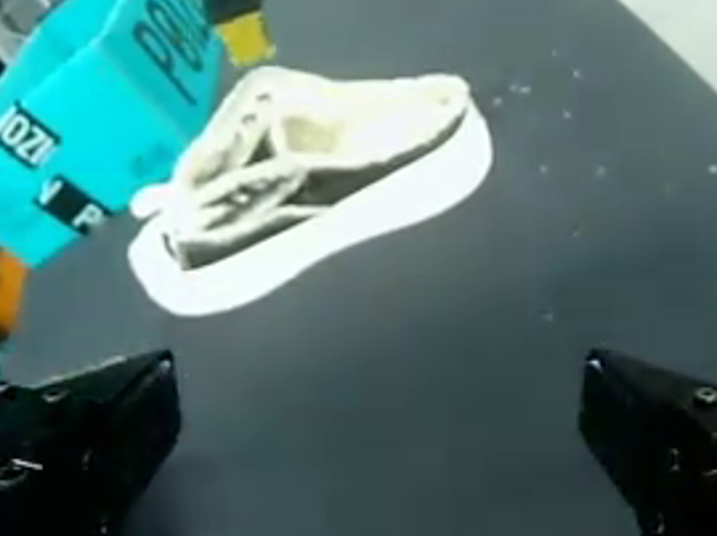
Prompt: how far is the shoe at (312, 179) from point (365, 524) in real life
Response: 18.5 centimeters

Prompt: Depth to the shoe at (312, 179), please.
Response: 30.8 centimeters

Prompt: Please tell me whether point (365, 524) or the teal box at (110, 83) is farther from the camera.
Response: The teal box at (110, 83)

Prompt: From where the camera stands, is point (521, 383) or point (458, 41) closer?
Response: Point (521, 383)

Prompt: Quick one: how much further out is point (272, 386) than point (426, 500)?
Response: 8.4 centimeters

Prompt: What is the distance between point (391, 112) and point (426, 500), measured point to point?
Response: 23.4 centimeters

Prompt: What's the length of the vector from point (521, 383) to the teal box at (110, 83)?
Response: 40.4 centimeters

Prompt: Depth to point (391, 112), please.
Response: 35.1 centimeters

